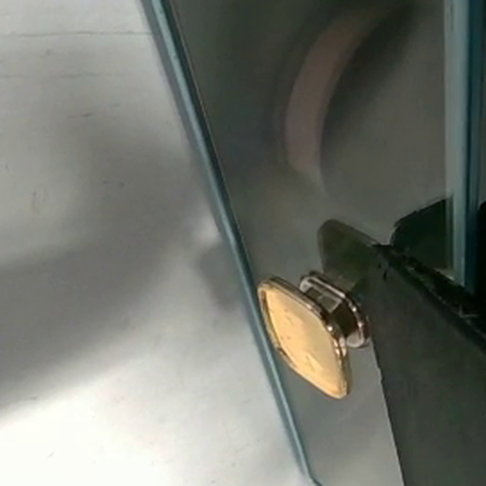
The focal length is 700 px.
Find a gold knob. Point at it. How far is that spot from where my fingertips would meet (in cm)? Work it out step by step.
Where the fingertips would meet: at (170, 260), depth ≈ 14.9 cm
Gold knob: at (313, 322), depth ≈ 17.5 cm
Ahead = object depth - fingertip depth = 17.5 - 14.9 = 2.6 cm
Right of the fingertips ≈ 3.5 cm
Down from the fingertips ≈ 1.8 cm
Straight-line distance = √(ahead² + right² + down²) = √(2.6² + 3.5² + 1.8²) = 4.7 cm
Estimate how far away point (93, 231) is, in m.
0.18
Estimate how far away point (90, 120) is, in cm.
16.6
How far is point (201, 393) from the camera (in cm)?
24.2
